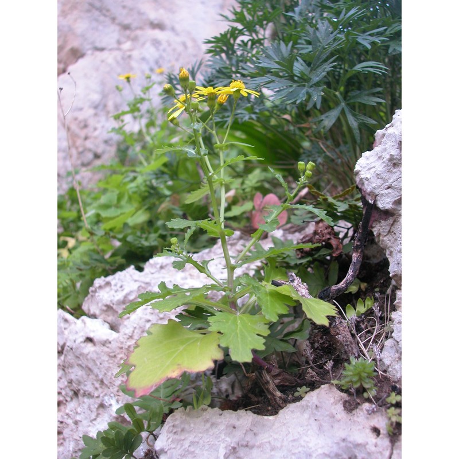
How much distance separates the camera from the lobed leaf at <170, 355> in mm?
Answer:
around 380 millimetres
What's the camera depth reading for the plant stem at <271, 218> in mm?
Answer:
around 412 millimetres
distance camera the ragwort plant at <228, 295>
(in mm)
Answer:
around 413 millimetres
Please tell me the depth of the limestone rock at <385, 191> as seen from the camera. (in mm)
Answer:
around 411 millimetres
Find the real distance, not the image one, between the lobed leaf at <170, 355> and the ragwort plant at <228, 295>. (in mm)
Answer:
around 57 millimetres
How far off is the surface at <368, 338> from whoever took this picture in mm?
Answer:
around 415 millimetres
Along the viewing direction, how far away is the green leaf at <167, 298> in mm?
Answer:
around 403 millimetres
